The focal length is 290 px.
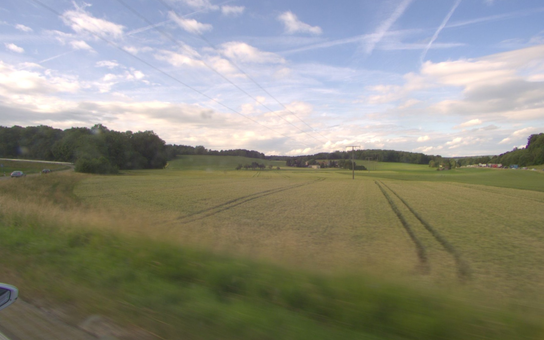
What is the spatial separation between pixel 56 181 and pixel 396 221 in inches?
2609

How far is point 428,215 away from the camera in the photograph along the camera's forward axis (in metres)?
29.9

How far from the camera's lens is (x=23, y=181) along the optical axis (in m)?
48.1

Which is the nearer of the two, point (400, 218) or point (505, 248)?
point (505, 248)

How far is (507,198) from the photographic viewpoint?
46.6 metres

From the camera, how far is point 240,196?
145 feet

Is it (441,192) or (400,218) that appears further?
(441,192)

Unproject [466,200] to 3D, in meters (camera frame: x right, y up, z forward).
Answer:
(29.31, -4.46, 43.44)

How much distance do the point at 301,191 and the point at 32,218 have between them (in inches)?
1811

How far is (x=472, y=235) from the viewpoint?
72.1ft

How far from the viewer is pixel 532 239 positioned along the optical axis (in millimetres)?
21224

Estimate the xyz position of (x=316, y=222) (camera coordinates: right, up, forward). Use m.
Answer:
(4.08, -4.62, 26.46)

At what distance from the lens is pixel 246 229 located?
24181 mm

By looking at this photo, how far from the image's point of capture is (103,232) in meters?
6.42

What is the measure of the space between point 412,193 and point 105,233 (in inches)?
2197

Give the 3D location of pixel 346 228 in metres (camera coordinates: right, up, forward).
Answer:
(6.30, -4.73, 24.44)

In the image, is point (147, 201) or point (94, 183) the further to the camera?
point (94, 183)

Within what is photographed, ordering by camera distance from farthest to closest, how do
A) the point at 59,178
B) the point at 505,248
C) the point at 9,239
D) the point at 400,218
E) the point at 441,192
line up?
the point at 59,178, the point at 441,192, the point at 400,218, the point at 505,248, the point at 9,239

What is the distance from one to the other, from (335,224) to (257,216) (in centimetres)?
799

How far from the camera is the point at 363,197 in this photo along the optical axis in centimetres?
4423

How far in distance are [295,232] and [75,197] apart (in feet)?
119

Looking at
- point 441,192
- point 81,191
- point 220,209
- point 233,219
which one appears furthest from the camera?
point 441,192

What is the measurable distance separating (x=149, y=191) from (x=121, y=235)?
4730cm
